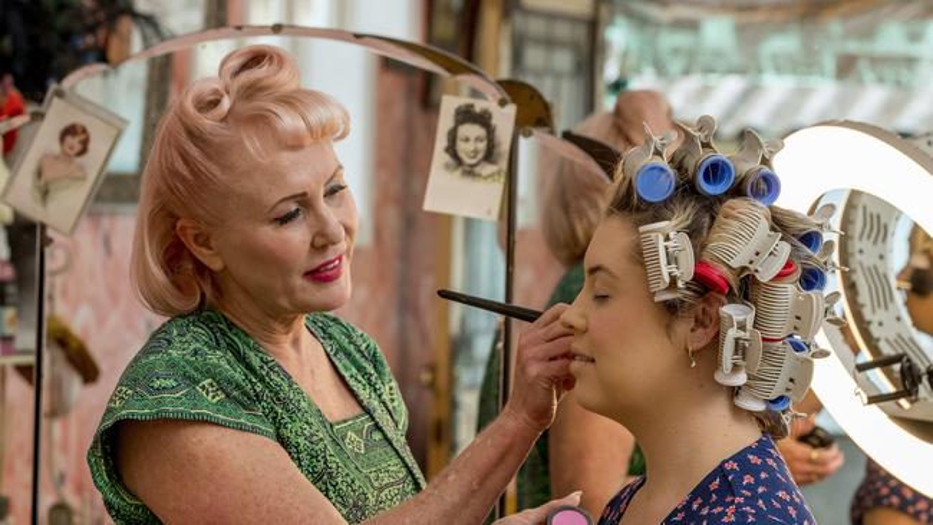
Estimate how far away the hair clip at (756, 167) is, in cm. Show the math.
Endpoints: (749, 128), (761, 203)
Actual span ≈ 6.5 cm
Span in the image = √((761 − 749)² + (203 − 128)²) = 76 px
Focal length ≈ 1890 px
Depth = focal length × actual span ÷ span in the image = 1890 × 6.5 ÷ 76 = 161.6 cm
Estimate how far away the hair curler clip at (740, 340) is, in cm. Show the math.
Endpoints: (742, 303), (736, 387)
Actual span ≈ 7.1 cm
Span in the image = √((742 − 736)² + (387 − 303)²) = 84 px
Depth = focal length × actual span ÷ span in the image = 1890 × 7.1 ÷ 84 = 159.8 cm
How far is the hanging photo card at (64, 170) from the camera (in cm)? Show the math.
Endpoints: (93, 102), (33, 221)
Actual span ≈ 16.3 cm
Span in the image = √((93 − 33)² + (221 − 102)²) = 133 px
Depth = focal length × actual span ÷ span in the image = 1890 × 16.3 ÷ 133 = 231.6 cm
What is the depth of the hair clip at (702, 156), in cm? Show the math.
Endpoints: (683, 122), (715, 196)
Actual span ≈ 7.0 cm
Span in the image = √((715 − 683)² + (196 − 122)²) = 81 px
Depth = focal length × actual span ÷ span in the image = 1890 × 7.0 ÷ 81 = 163.3 cm
